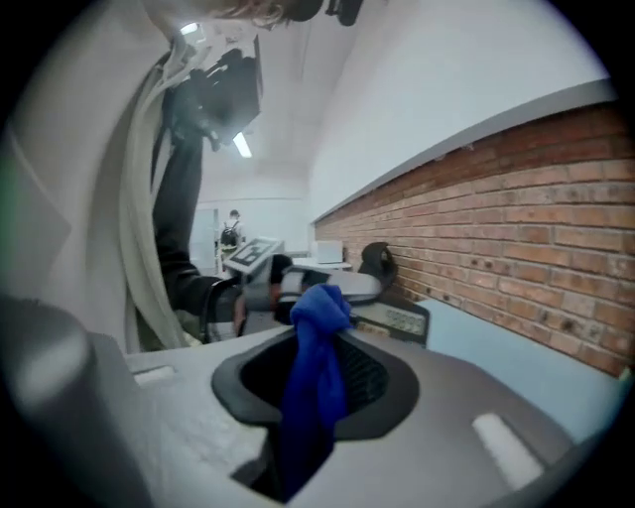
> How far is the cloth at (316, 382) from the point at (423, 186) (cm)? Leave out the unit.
93.2
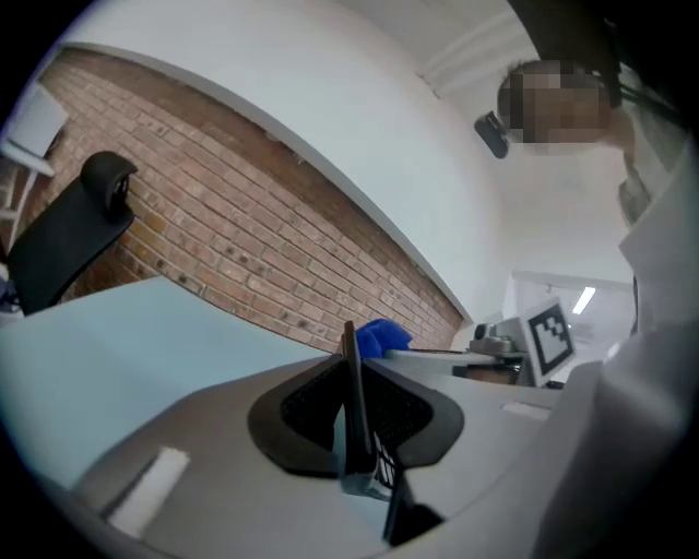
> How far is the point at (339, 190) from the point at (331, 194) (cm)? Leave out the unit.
4.6
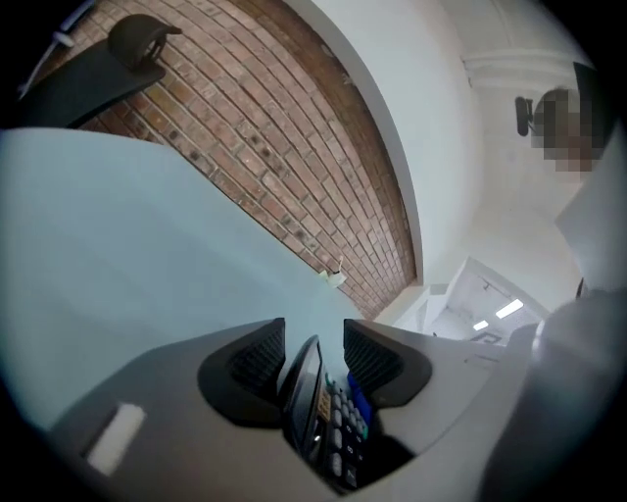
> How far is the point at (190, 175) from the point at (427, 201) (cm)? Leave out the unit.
110.0
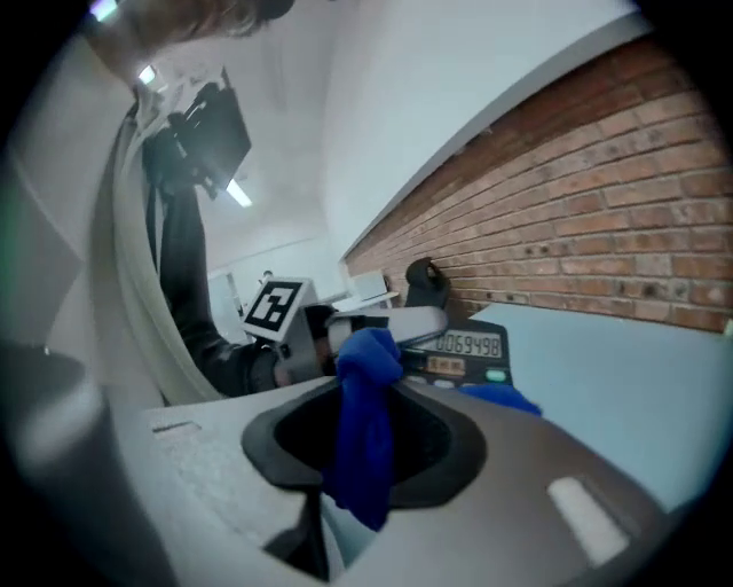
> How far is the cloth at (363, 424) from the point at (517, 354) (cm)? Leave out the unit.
47.7
